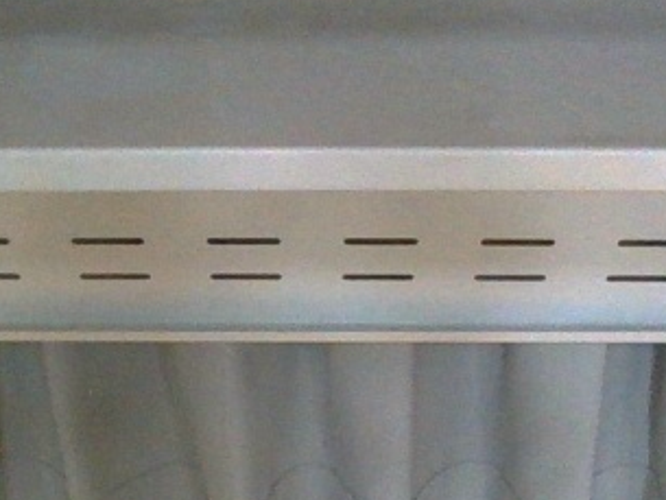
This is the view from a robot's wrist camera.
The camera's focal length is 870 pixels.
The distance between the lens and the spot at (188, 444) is 29.2 inches.
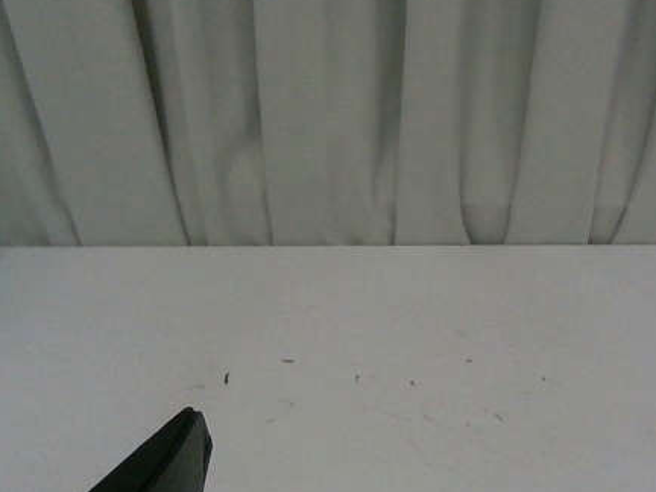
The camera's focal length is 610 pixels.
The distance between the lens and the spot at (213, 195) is 25.3 inches.
